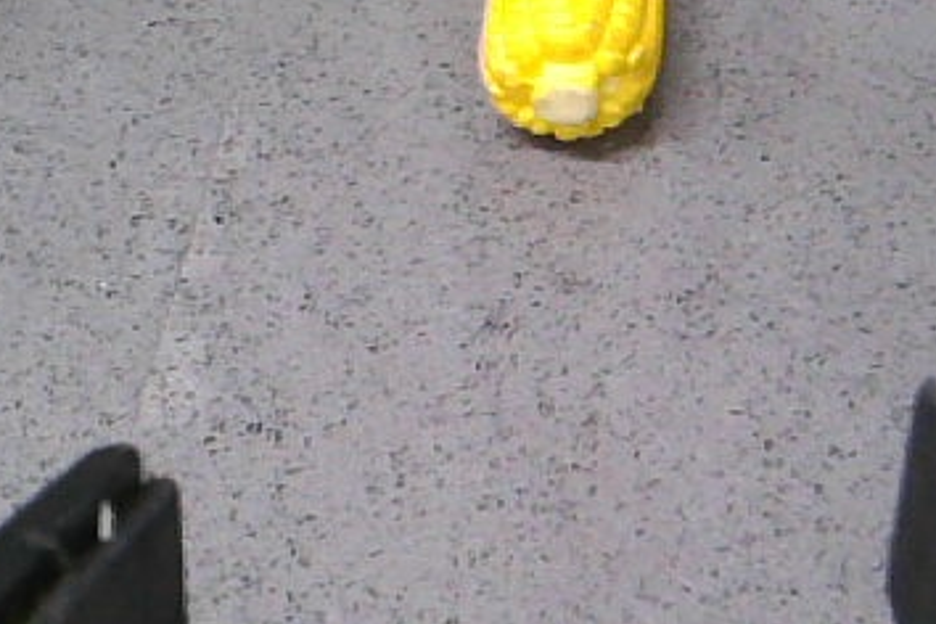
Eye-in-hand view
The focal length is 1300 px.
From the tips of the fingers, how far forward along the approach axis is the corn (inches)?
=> approx. 9.4 inches
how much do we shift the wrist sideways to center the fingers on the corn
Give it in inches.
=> right: 0.5 inches
